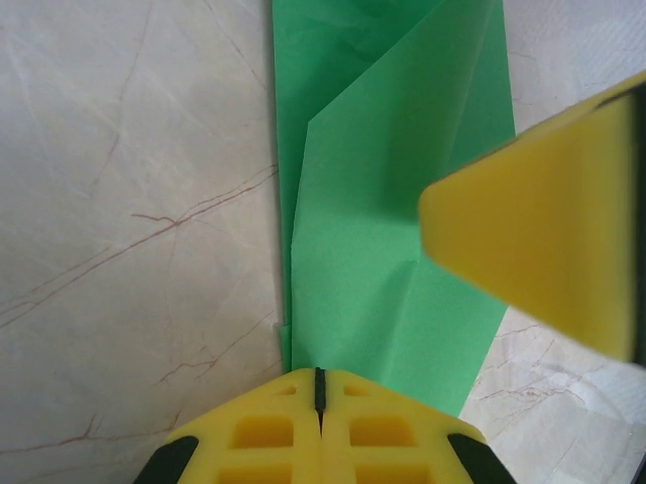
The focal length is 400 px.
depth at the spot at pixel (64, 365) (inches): 2.5
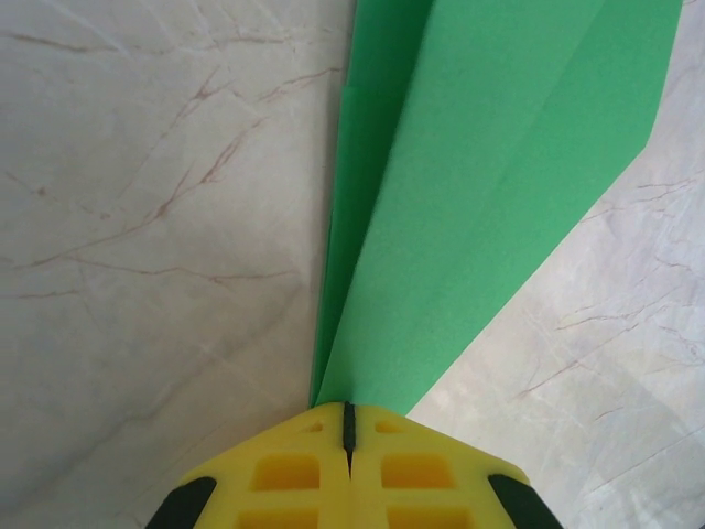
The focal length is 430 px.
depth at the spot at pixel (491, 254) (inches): 4.1
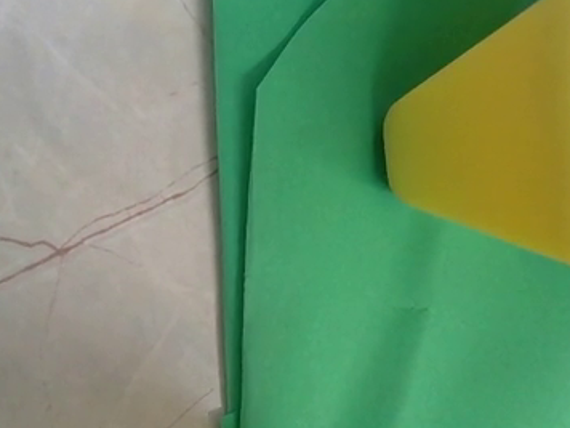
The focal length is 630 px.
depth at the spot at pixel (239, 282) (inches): 3.5
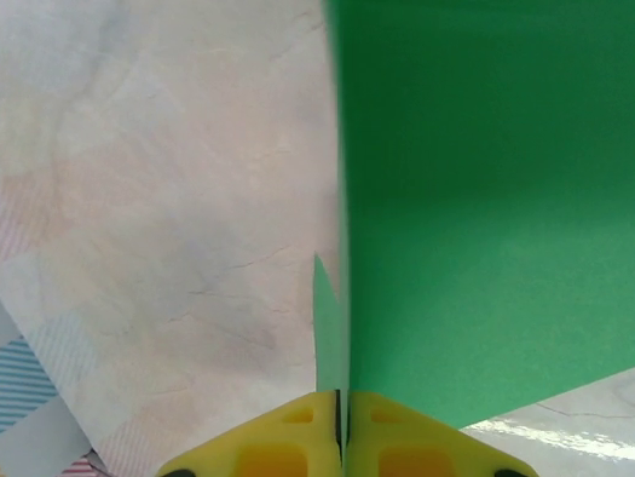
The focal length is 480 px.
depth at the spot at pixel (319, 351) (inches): 7.7
